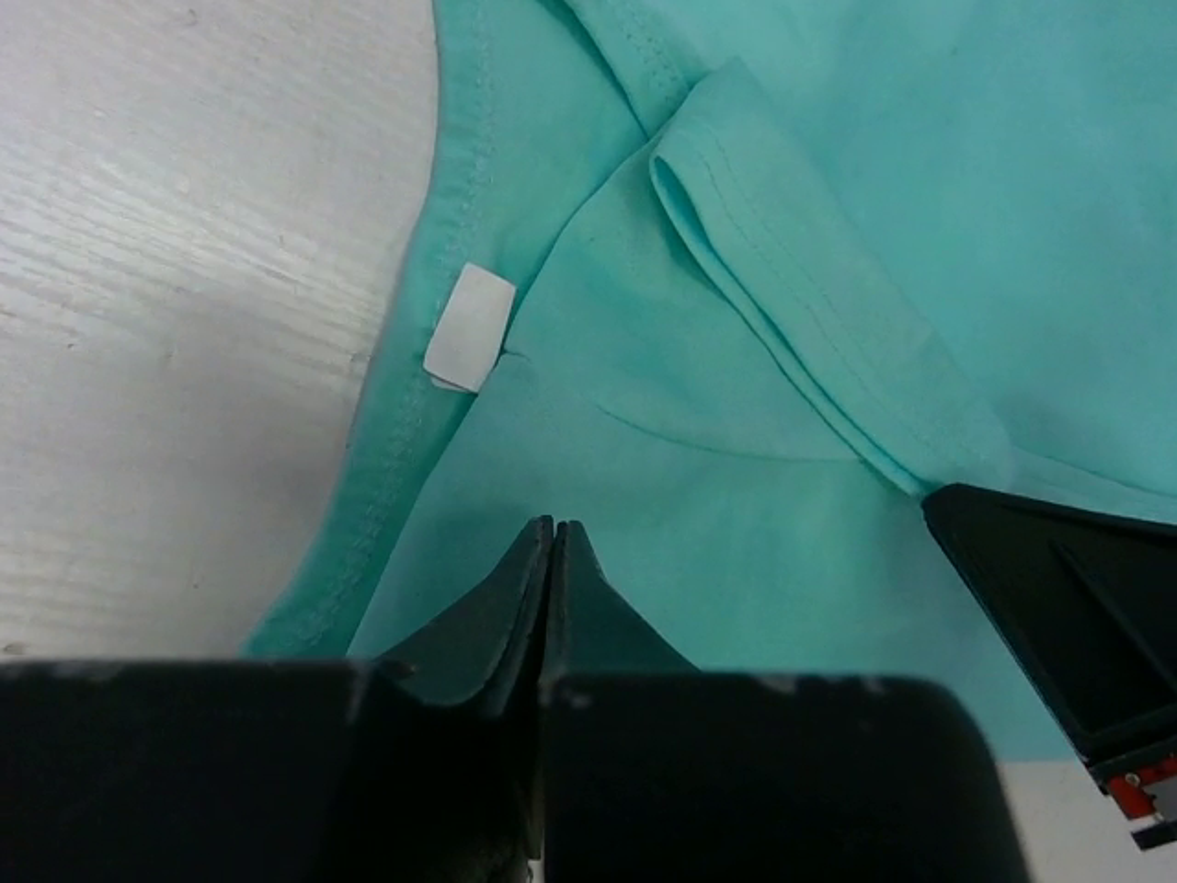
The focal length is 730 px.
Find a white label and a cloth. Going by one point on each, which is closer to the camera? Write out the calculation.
White label: pixel (471, 330), depth ≈ 16.4 cm
Cloth: pixel (835, 256), depth ≈ 19.6 cm
Depths: 16.4 < 19.6
Closer to the camera: white label
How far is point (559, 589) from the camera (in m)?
0.102
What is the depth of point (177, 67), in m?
0.135
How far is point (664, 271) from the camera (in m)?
0.184
